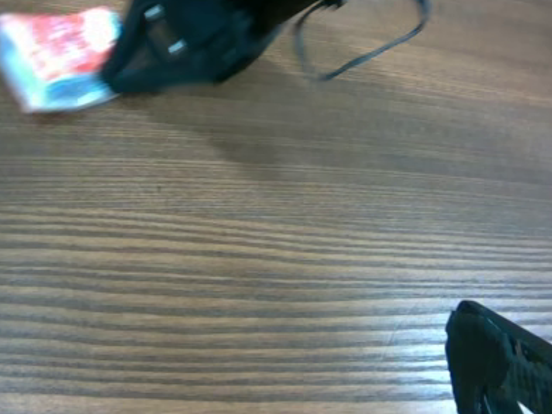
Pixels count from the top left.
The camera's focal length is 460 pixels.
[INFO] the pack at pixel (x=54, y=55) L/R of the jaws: left
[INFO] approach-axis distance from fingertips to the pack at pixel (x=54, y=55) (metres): 0.185
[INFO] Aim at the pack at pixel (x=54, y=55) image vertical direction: up
